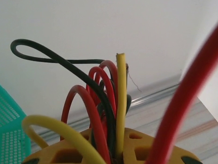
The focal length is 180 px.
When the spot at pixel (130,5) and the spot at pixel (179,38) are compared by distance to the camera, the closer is the spot at pixel (130,5).
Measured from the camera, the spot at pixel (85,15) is 599 mm away.
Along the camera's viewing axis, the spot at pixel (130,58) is 824 mm out.
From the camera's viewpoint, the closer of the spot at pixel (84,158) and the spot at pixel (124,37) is the spot at pixel (84,158).
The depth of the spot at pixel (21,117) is 706 mm.
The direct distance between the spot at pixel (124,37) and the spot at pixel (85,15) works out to 196 mm.
